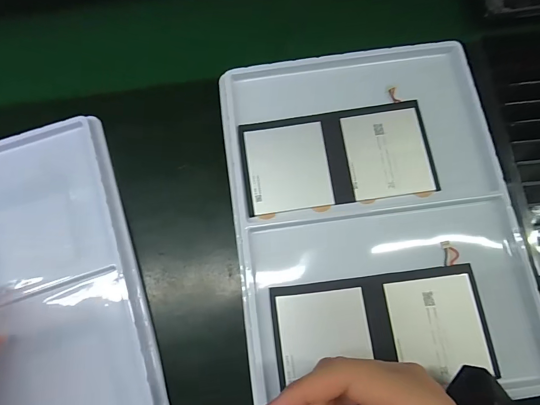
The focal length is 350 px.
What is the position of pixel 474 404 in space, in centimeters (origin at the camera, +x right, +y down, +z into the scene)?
(13.8, 13.6, 23.7)

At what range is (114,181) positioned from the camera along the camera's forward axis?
0.36 m

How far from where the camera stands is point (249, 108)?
0.35m

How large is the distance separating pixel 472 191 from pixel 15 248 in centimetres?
43.6

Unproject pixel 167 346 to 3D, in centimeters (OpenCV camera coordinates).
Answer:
(-9.6, 13.5, 32.8)

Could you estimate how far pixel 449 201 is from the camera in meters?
0.32

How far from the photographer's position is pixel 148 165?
1.220 ft

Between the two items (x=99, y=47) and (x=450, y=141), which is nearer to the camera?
(x=450, y=141)

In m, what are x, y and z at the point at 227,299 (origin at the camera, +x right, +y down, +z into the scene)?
(-0.041, 0.093, 0.336)

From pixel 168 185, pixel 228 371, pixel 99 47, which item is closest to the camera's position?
pixel 228 371

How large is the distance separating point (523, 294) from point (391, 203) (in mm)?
129

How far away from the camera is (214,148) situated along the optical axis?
36.8 cm

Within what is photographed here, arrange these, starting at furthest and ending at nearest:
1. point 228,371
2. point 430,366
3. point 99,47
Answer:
point 99,47
point 228,371
point 430,366

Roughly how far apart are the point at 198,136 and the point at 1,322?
0.828ft

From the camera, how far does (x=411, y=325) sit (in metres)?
0.29

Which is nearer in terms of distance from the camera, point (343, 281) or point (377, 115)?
point (343, 281)

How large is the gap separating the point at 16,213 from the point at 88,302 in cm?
12.3

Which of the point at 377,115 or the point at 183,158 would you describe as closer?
the point at 377,115

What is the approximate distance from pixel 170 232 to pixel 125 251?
0.150 feet

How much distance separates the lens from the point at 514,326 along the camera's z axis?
301 mm

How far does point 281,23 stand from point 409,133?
0.31m

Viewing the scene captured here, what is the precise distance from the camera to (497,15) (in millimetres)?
366

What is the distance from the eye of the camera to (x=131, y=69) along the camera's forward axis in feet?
1.78
